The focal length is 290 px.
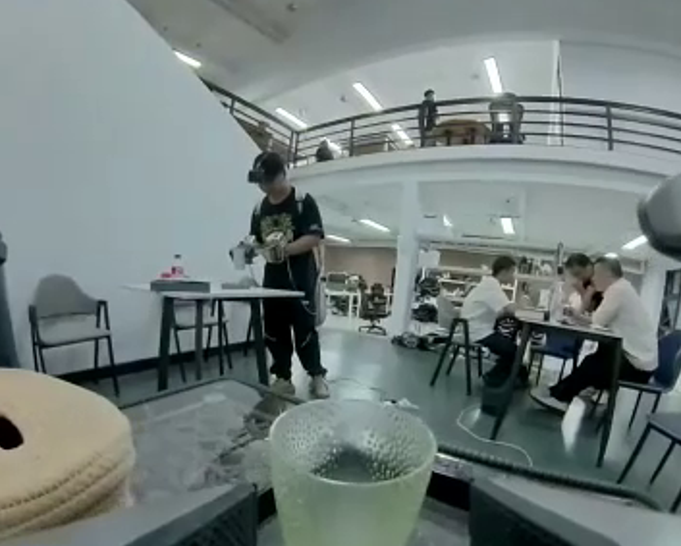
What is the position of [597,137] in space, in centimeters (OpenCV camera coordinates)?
(310.8, -189.5, 287.5)

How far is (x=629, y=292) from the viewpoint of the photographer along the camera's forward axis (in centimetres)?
134.6

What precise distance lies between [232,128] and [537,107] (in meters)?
3.915

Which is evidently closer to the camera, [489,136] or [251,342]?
[251,342]

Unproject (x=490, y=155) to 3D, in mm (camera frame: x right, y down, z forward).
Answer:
(1807, -1528, 3359)

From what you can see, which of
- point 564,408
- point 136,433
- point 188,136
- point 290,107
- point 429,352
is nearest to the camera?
point 136,433

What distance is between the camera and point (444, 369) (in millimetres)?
2753

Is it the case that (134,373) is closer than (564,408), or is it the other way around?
(564,408)

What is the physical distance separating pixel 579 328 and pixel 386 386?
4.890 ft

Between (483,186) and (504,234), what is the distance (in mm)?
2417

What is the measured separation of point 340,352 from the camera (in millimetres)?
3318

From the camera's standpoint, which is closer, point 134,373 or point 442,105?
point 134,373

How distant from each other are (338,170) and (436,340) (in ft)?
9.750

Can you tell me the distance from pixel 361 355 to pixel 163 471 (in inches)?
122.09

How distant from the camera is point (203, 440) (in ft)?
0.884

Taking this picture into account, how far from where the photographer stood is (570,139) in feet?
10.774

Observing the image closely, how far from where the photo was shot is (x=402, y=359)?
3.108m

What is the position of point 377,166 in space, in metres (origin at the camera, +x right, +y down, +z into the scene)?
(0.518, -1.570, 4.290)

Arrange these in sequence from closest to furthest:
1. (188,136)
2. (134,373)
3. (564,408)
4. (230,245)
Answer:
(564,408)
(134,373)
(188,136)
(230,245)

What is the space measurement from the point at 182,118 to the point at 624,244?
7.405 meters

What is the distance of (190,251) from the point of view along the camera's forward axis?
2.455 meters

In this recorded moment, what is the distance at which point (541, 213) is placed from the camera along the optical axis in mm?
4279

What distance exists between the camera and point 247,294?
126.3 cm
